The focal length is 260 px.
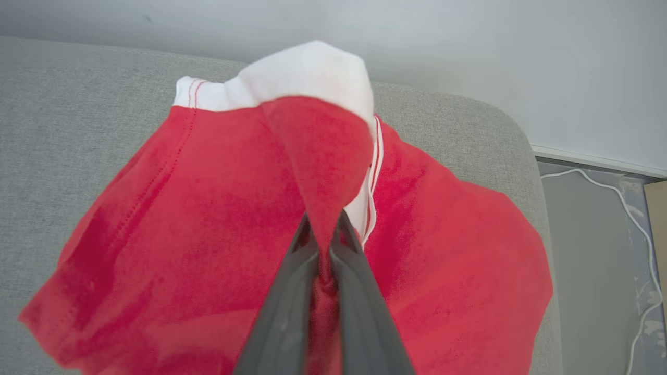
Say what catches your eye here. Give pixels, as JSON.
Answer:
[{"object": "white cable", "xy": [650, 245]}, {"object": "garment", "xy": [208, 219]}]

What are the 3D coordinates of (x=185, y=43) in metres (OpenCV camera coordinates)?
(-0.194, -0.189, 0.334)

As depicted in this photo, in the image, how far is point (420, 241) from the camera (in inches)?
8.59

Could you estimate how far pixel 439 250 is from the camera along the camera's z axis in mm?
219

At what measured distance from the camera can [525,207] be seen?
280mm

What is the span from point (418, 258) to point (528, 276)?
4.89 inches

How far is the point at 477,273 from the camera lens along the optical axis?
8.90 inches

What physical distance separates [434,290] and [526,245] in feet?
0.401

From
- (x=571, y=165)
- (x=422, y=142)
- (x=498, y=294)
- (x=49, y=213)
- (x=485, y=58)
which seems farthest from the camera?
(x=571, y=165)

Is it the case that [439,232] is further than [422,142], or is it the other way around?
[422,142]

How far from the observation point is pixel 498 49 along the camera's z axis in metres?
0.316

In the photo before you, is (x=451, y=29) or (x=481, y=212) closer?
(x=481, y=212)

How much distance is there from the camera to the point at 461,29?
0.291 metres

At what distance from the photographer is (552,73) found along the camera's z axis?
34.6cm

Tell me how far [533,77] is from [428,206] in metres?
0.300

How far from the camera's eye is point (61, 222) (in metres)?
0.164

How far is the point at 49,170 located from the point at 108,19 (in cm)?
23.3

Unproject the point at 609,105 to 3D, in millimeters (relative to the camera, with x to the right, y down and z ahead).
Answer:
(464, -134, 406)
